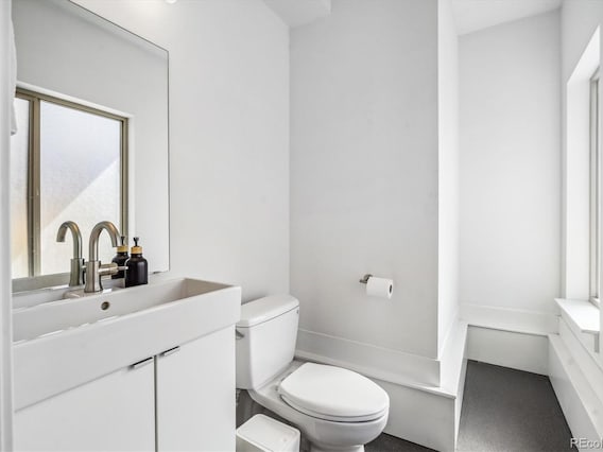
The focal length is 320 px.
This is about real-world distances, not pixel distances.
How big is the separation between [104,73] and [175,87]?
0.29 meters

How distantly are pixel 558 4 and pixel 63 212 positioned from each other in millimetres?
3263

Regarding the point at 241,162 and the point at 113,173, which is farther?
the point at 241,162

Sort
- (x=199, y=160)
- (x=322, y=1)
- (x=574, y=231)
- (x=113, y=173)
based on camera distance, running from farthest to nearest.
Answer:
1. (x=574, y=231)
2. (x=322, y=1)
3. (x=199, y=160)
4. (x=113, y=173)

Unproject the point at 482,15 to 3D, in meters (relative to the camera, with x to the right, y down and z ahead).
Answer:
(1.34, -1.56, 2.36)

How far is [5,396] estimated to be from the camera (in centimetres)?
42

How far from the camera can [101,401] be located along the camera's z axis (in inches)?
29.6

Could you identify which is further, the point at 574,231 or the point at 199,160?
the point at 574,231

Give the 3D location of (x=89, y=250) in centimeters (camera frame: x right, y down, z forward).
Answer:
(-70, 8, 104)

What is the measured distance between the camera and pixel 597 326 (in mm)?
1637

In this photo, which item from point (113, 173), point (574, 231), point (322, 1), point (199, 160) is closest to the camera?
point (113, 173)

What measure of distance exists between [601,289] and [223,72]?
2.07m

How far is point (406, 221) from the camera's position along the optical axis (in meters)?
1.74

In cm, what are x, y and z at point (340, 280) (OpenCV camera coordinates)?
(24, 33, 194)

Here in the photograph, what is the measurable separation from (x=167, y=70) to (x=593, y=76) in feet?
8.41

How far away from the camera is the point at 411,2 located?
1.69m

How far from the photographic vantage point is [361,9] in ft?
6.07

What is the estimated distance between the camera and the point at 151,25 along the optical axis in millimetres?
1269

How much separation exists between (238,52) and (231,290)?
1.31 metres

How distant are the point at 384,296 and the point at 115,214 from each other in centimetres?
131

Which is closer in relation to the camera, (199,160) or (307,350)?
(199,160)

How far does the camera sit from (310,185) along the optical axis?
204 centimetres

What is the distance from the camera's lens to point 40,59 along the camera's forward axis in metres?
0.98
